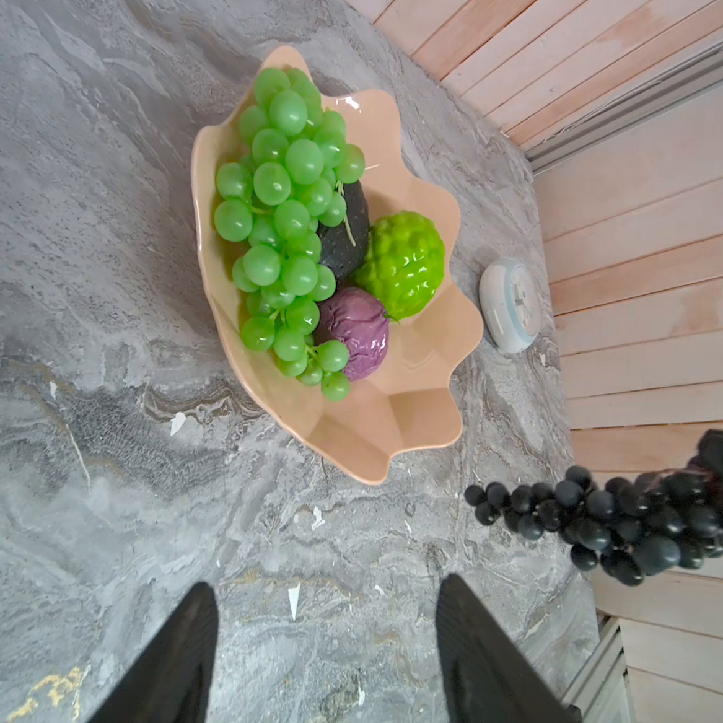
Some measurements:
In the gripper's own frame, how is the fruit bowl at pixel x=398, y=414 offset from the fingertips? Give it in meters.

right: 0.055, down: 0.081 and forward: 0.195

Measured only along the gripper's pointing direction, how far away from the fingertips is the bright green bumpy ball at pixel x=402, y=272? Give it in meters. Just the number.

0.215

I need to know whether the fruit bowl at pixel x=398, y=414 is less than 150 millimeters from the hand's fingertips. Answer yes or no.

no

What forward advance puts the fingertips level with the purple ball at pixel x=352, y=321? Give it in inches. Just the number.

7.3

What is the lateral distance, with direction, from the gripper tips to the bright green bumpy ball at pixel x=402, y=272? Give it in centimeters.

right: 5.5

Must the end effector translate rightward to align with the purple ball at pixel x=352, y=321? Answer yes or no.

yes

